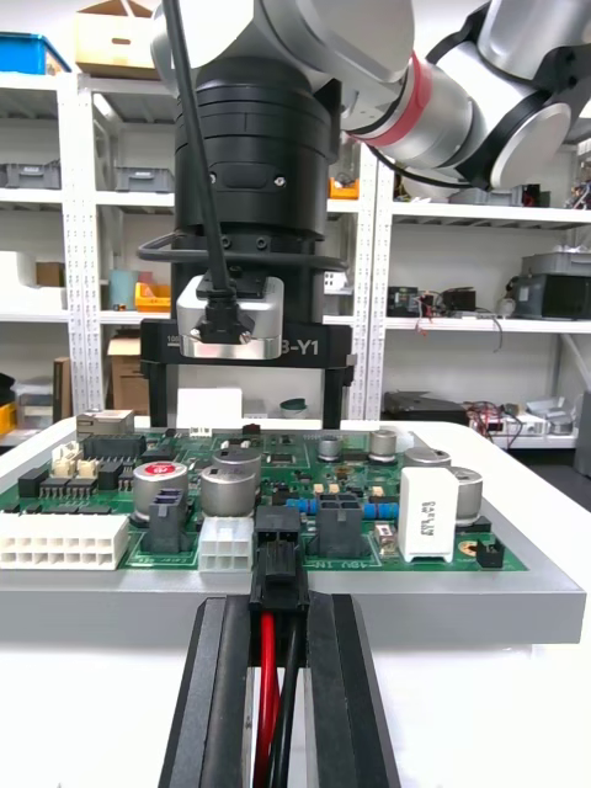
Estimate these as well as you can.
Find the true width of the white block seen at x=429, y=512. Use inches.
I'd say 0.7 inches.
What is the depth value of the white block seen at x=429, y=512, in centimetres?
It's about 15.3 centimetres away.
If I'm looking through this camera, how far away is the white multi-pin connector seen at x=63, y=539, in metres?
Close to 0.138 metres.
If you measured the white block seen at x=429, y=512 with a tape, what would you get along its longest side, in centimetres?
2.9 centimetres.
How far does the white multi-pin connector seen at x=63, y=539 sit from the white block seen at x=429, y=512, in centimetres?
Just about 11.0 centimetres.
